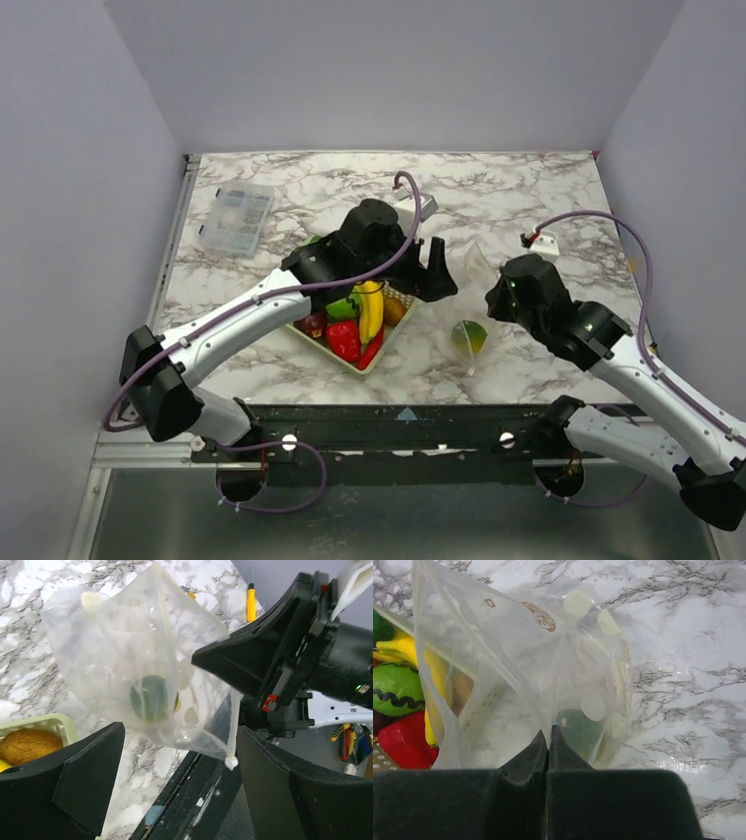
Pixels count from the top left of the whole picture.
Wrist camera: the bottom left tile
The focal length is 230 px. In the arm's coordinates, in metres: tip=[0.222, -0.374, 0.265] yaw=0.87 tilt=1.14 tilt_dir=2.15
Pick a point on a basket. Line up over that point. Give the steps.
Basket: at (55, 720)
Where the gripper would land: (101, 739)
Error right in the picture ≈ -0.067 m
Error up in the picture ≈ 0.018 m
Picture right, in the arm's axes = (cos(yaw), sin(yaw)) = (cos(0.87), sin(0.87)) = (0.645, 0.764)
Picture up, in the arm's axes = (-sin(yaw), cos(yaw)) = (-0.764, 0.645)
Move = error right · picture right + error up · picture up = -0.067 · (0.645, 0.764) + 0.018 · (-0.764, 0.645) = (-0.057, -0.040) m
Target = tip + move = (0.222, -0.374) + (-0.057, -0.040) = (0.165, -0.414) m
Distance to move = √((-0.057)² + (-0.040)²) = 0.070 m
Already lined up (within 0.02 m)? 0.070 ≥ 0.02, so no
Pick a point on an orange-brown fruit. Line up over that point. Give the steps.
Orange-brown fruit: at (23, 745)
Where the gripper would land: (101, 739)
Error right in the picture ≈ -0.097 m
Error up in the picture ≈ -0.011 m
Picture right, in the arm's axes = (cos(yaw), sin(yaw)) = (cos(0.87), sin(0.87)) = (0.645, 0.764)
Picture up, in the arm's axes = (-sin(yaw), cos(yaw)) = (-0.764, 0.645)
Move = error right · picture right + error up · picture up = -0.097 · (0.645, 0.764) + (-0.011) · (-0.764, 0.645) = (-0.054, -0.081) m
Target = tip + move = (0.222, -0.374) + (-0.054, -0.081) = (0.168, -0.455) m
Distance to move = √((-0.054)² + (-0.081)²) = 0.097 m
Already lined up (within 0.02 m)? 0.097 ≥ 0.02, so no
